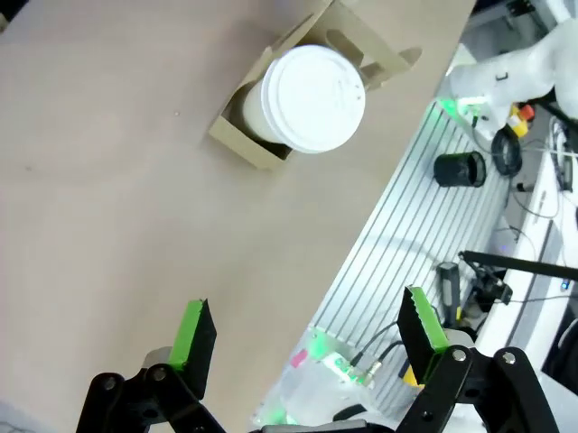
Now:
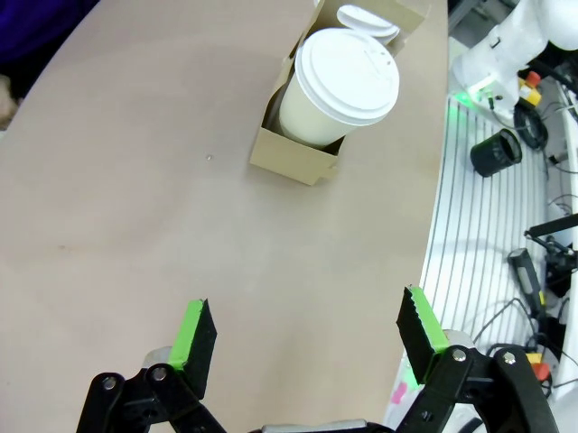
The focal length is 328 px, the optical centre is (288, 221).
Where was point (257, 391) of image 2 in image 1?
[172, 333]
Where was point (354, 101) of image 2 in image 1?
[307, 130]
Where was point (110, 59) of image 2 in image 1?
out of view
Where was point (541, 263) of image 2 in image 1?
[468, 282]
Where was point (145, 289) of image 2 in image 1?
[93, 226]
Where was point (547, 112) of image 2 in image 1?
[529, 146]
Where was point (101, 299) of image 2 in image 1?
[54, 228]
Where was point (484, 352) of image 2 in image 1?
[387, 343]
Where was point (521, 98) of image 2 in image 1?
[507, 125]
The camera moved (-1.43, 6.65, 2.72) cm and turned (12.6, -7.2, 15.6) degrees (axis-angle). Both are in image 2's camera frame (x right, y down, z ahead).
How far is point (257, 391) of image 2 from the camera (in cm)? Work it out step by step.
Match in image 1: (172, 333)
Lens distortion: too large to triangulate
Estimated depth ≈ 33.2 cm
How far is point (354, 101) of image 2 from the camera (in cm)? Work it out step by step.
Match in image 1: (307, 130)
Lens distortion: too large to triangulate
Estimated depth ≈ 22.5 cm
